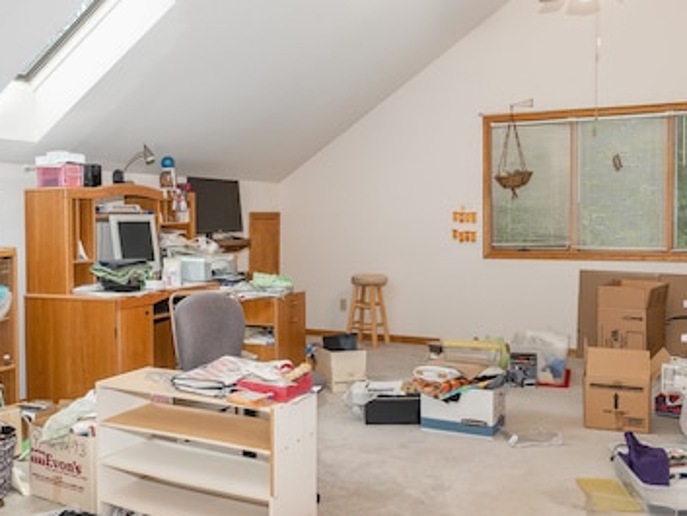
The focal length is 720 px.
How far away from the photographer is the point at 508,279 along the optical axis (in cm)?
652

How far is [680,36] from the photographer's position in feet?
19.0

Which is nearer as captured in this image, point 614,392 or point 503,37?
point 614,392

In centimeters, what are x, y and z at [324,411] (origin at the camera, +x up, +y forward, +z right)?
(-98, 475, -13)

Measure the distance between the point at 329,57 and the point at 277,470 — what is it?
3.54m

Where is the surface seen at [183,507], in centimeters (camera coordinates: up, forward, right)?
(-98, 291, -63)

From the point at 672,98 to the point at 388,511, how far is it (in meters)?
4.36

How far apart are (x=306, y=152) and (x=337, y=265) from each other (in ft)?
3.87

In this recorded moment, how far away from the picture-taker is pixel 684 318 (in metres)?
5.83

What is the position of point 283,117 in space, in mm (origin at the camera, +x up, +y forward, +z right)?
(1186, 5949, -509)

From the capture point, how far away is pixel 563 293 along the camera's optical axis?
6.33 m

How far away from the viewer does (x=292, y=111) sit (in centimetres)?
594

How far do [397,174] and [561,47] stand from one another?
1.86m

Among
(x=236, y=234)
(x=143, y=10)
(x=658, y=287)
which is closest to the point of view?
(x=143, y=10)

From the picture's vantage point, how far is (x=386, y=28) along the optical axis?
17.6 ft

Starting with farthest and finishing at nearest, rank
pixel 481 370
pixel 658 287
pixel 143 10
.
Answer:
1. pixel 658 287
2. pixel 481 370
3. pixel 143 10

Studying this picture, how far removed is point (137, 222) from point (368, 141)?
9.31 ft

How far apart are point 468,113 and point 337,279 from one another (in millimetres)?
2079

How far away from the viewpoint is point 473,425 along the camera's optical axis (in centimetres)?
430

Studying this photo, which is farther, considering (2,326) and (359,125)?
(359,125)

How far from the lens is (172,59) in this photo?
4257 mm

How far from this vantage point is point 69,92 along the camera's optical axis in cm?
419
